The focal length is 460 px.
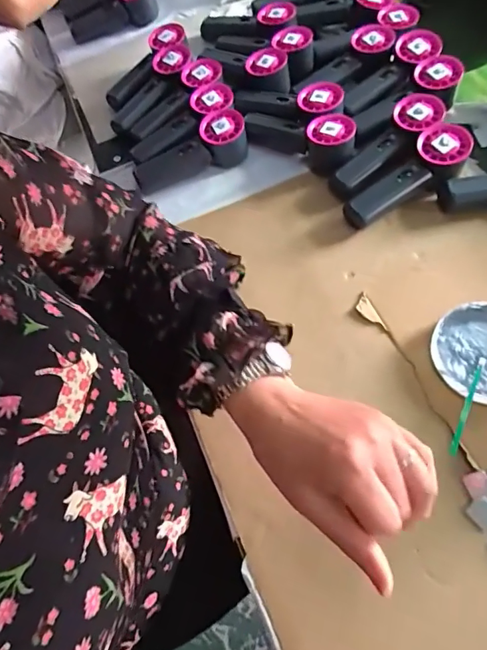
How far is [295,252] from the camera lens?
0.55m

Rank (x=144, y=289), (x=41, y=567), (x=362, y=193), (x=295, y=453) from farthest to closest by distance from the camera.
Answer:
(x=362, y=193) > (x=144, y=289) > (x=295, y=453) > (x=41, y=567)

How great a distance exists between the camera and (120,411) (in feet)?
0.86

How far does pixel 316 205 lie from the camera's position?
22.48 inches

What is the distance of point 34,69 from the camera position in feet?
2.79

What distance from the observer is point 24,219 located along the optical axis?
0.925ft

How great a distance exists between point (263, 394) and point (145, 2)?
761 millimetres

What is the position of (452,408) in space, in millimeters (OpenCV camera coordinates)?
(193, 77, 442)

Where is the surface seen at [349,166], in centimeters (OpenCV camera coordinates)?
(12.9, -19.5, 55.9)

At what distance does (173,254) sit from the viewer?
0.37 m

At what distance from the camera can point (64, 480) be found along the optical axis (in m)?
0.23

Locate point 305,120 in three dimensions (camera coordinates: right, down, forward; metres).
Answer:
(0.080, -0.269, 0.594)

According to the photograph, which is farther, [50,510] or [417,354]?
[417,354]

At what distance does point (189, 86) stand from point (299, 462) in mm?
552

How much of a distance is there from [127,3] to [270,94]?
14.00 inches

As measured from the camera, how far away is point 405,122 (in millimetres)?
555

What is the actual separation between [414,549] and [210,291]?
275 mm

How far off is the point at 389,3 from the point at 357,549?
0.75 m

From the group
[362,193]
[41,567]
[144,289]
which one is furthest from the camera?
[362,193]

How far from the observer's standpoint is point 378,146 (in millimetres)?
562

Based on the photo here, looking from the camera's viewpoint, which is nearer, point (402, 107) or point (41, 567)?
point (41, 567)

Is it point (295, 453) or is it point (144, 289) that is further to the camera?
point (144, 289)

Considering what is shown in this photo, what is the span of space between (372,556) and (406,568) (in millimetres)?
133
